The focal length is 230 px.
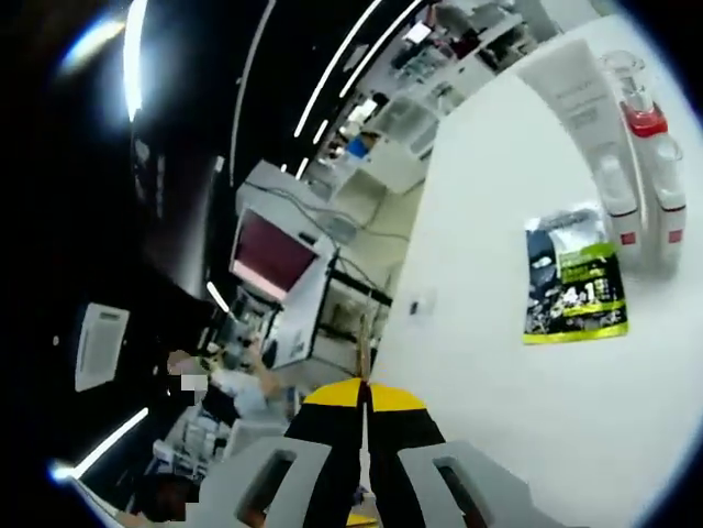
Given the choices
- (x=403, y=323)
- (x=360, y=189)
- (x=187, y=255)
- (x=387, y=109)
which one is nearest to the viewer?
(x=403, y=323)

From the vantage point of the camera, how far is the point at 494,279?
0.271m

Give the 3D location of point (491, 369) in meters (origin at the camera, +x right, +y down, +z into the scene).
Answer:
(0.138, 0.104, 0.215)

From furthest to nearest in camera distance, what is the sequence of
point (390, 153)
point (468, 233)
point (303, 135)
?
point (303, 135) > point (390, 153) > point (468, 233)

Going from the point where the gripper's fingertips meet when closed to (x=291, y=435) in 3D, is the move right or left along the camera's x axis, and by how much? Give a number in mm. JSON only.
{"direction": "left", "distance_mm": 35}

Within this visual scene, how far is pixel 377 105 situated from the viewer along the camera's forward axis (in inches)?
155.18

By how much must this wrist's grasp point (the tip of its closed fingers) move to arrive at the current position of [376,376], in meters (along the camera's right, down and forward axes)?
(0.007, 0.130, 0.268)

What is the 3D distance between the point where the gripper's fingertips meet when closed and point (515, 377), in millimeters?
158

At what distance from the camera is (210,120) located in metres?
1.972

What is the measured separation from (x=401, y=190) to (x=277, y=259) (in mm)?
2540

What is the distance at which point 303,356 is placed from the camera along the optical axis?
0.414 m

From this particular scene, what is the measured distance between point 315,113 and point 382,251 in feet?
12.502

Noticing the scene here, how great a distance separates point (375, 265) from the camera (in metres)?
2.640

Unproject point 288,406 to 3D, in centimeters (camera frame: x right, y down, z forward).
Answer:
(-46.9, 79.1, 118.6)

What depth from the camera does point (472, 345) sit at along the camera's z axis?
0.837ft

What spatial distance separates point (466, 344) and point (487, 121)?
0.571 m

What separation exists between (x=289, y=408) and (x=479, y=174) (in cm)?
143.5

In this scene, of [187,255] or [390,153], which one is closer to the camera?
[187,255]

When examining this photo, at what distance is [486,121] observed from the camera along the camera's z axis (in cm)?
46.6

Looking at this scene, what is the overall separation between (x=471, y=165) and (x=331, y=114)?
5.205 meters

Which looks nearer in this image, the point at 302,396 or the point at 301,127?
the point at 302,396

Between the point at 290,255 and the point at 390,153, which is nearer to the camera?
the point at 290,255

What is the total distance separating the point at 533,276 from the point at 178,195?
26.63 inches

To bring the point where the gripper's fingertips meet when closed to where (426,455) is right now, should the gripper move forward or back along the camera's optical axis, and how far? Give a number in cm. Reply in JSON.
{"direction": "back", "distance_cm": 7.7}

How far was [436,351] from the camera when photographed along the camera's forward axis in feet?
0.998

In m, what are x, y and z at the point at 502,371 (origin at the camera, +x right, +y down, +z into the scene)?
(0.145, 0.102, 0.201)

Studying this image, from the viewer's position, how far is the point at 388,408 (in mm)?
82
